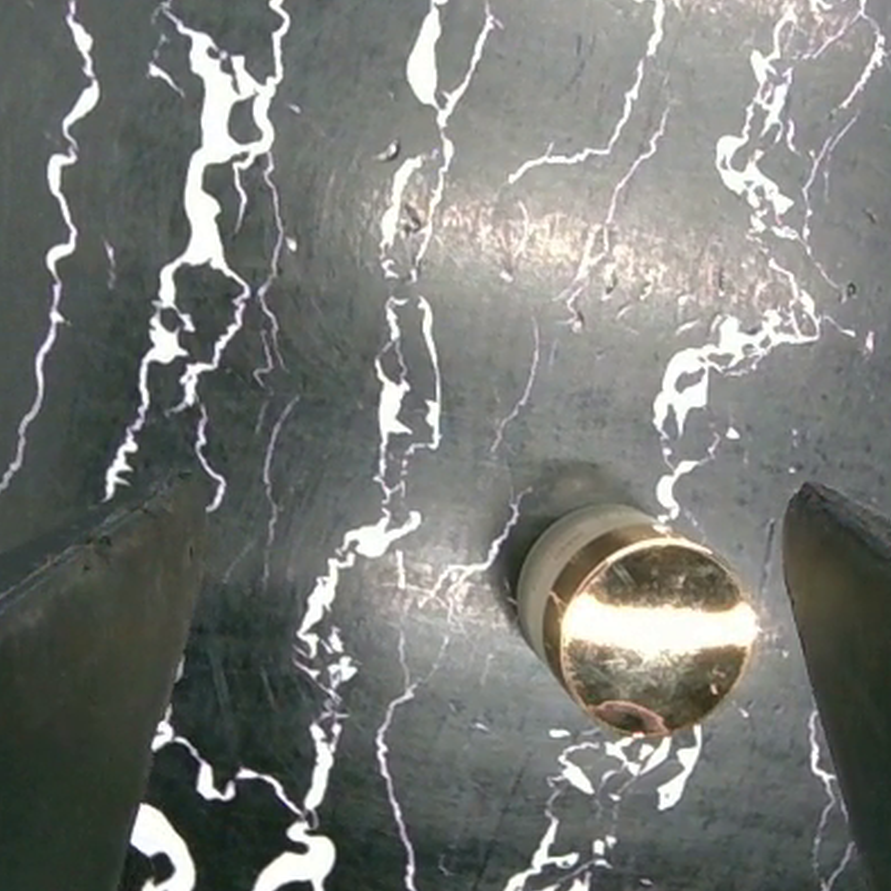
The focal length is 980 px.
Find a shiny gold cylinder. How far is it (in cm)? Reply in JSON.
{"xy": [632, 600], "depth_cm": 25.7}
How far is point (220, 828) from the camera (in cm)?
28.3
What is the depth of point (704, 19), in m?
0.300
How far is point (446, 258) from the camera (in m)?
0.287
